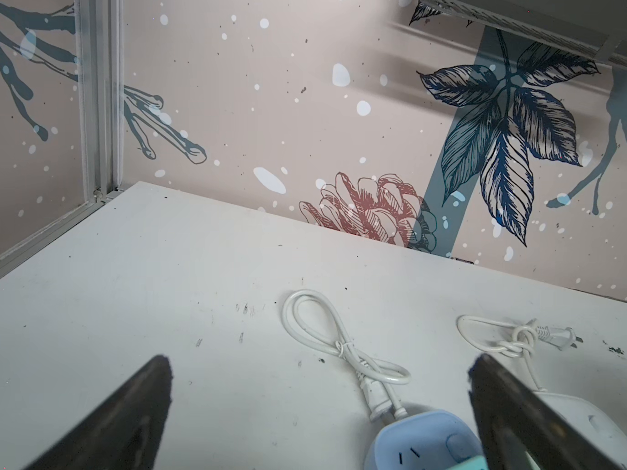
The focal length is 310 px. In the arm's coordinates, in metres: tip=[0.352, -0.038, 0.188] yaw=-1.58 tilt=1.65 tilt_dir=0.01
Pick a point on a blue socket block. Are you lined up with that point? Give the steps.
Blue socket block: at (418, 443)
Spot straight below the gripper: below the image
Gap right in the image ~ 0.118 m
Gap up in the image ~ 0.082 m
Image right, in the arm's axes = (cos(yaw), sin(yaw)) = (cos(-1.58), sin(-1.58)) = (-0.009, -1.000)
Image up, in the arm's axes = (-sin(yaw), cos(yaw)) = (1.000, -0.009)
Move = gap right * image right + gap up * image up = 0.118 * (-0.009, -1.000) + 0.082 * (1.000, -0.009) = (0.081, -0.119) m
Target = tip + move = (0.352, -0.038) + (0.081, -0.119) = (0.433, -0.157) m
Distance to move = sqrt(0.081**2 + (-0.119)**2) = 0.144 m
Lined up (within 0.02 m)? 0.144 >= 0.02, so no
